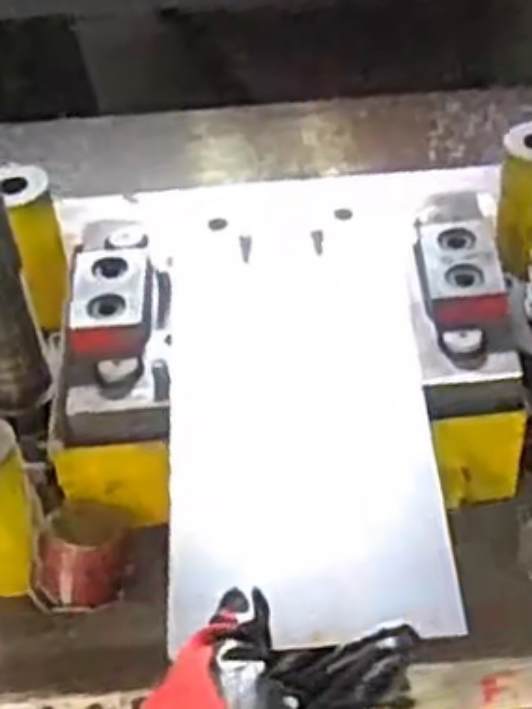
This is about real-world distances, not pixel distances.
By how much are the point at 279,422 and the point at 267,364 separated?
0.041 metres

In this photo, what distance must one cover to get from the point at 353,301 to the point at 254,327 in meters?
0.054

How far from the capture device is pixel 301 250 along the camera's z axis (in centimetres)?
64.2

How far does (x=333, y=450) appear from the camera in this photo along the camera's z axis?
0.537 meters

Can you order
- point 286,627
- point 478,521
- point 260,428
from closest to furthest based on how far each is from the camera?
point 286,627 → point 260,428 → point 478,521

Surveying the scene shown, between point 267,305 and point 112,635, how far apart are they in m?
0.187

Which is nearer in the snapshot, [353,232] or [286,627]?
[286,627]

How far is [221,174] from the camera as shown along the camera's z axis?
138.2 cm

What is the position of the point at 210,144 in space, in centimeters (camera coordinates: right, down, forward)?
(-6.8, -25.6, 147.5)

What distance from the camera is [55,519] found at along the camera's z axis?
578 millimetres

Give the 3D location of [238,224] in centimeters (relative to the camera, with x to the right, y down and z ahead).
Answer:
(-1.5, -7.1, 66.4)

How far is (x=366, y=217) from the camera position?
0.659 m

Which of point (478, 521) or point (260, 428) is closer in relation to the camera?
point (260, 428)

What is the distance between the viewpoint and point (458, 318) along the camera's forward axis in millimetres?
587

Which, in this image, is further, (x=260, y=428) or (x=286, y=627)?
(x=260, y=428)

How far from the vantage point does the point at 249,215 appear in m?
0.674

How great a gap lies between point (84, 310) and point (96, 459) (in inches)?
2.99

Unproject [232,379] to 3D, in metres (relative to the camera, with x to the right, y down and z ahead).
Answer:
(-0.016, 0.013, 0.578)

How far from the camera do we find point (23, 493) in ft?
1.812

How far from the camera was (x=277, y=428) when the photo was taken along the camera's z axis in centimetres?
55.2

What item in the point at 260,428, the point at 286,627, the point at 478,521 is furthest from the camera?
the point at 478,521

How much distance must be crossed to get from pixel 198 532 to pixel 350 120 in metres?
1.088

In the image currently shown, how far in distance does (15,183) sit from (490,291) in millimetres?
285
